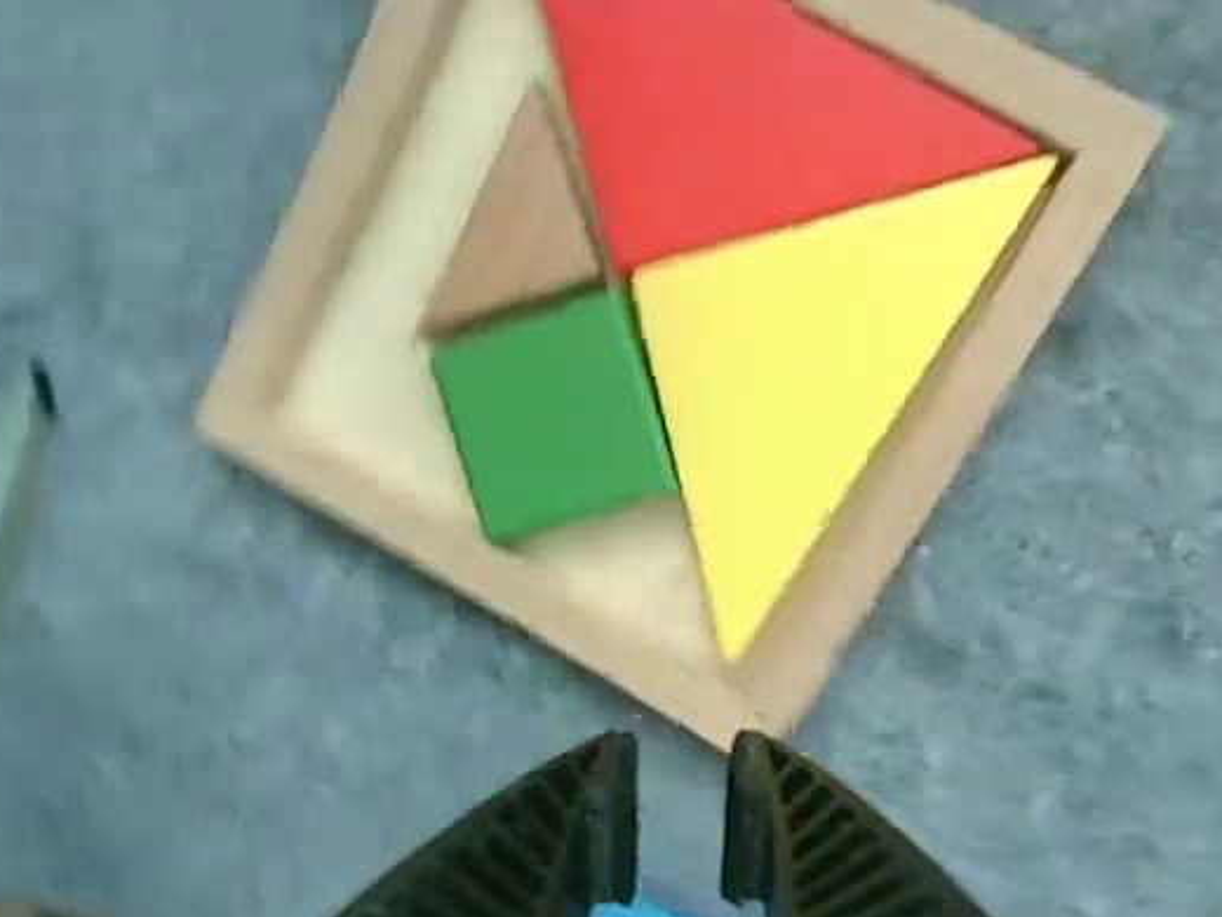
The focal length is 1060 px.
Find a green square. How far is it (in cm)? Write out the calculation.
Location: (551, 412)
Endpoints: (522, 305), (586, 519)
Span in pixels = √((586 - 522)² + (519 - 305)²) = 223 px
Physical span ≈ 3.7 cm
Depth = focal length · physical span / span in pixels = 1060 · 3.7 / 223 = 17.6 cm
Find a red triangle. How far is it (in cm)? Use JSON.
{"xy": [774, 121], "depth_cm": 16.3}
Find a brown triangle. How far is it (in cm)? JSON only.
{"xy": [527, 236], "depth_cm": 17.3}
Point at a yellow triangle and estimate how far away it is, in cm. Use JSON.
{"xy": [821, 379], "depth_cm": 16.7}
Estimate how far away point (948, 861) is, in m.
0.18
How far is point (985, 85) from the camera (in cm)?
15.9
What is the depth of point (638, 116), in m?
0.17
